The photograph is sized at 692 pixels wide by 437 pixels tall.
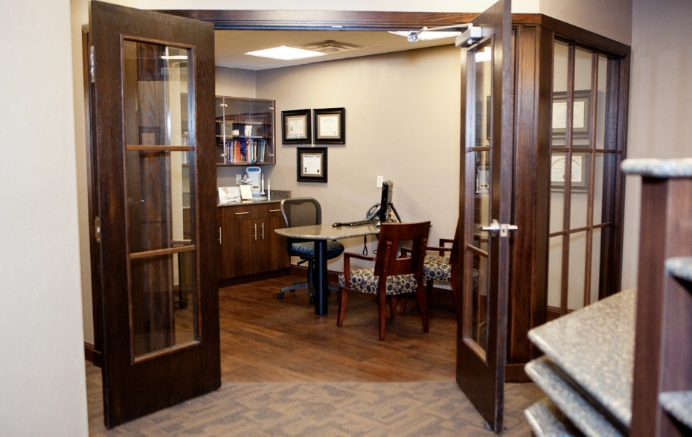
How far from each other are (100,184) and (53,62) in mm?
877

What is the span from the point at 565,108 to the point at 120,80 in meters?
2.46

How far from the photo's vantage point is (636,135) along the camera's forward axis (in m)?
4.26

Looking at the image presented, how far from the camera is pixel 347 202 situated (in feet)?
21.5

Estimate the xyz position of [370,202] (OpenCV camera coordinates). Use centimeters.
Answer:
(24, -16, 636)

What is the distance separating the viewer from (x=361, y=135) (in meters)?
6.36

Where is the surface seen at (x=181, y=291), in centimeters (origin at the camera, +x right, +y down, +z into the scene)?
(-86, 38, 332)

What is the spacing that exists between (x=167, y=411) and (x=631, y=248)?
3.18m

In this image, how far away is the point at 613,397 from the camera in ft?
4.19

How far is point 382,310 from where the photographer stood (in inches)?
177

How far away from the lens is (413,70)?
19.2 feet

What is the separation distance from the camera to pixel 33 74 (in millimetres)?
2088

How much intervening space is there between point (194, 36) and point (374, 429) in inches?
85.2

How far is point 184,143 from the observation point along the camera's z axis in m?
3.28

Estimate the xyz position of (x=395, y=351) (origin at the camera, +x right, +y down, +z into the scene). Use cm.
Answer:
(34, 90, 428)

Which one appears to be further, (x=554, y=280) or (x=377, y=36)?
(x=377, y=36)

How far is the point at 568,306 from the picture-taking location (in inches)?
153

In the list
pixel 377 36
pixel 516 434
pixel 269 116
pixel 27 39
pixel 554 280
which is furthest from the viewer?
pixel 269 116

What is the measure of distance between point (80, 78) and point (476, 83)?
7.95 feet

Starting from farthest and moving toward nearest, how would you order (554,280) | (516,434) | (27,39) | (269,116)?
(269,116)
(554,280)
(516,434)
(27,39)

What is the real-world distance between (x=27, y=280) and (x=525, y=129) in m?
2.57

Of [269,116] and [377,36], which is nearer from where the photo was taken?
[377,36]
